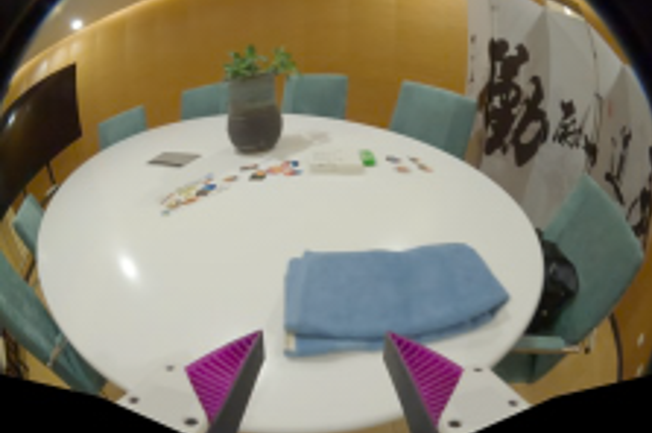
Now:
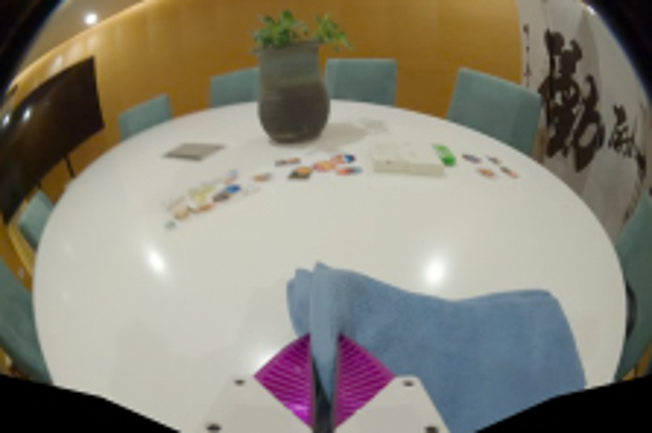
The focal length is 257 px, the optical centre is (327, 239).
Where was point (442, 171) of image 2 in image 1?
[363, 170]
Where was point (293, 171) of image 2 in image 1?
[253, 174]
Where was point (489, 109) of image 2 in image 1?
[427, 117]
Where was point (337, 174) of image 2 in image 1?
[284, 175]
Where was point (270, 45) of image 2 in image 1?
[237, 77]
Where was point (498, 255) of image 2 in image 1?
[392, 222]
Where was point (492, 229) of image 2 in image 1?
[392, 206]
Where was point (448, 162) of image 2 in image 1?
[369, 163]
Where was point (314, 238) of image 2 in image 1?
[266, 215]
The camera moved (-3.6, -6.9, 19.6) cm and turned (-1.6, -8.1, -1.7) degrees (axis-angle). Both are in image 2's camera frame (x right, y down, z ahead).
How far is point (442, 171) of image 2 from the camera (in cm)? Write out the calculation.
Same point in image 1: (363, 170)
Lens distortion: too large to triangulate
Estimated depth ~ 48.0 cm
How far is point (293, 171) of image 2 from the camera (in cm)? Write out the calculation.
Same point in image 1: (253, 174)
Lens distortion: small
Without the rotation = (253, 174) rotated by (1.6, 8.1, 1.7) degrees = (293, 167)
Disparity in y = 167 - 171 = -4 px, too small to triangulate
Estimated depth ~ 53.6 cm
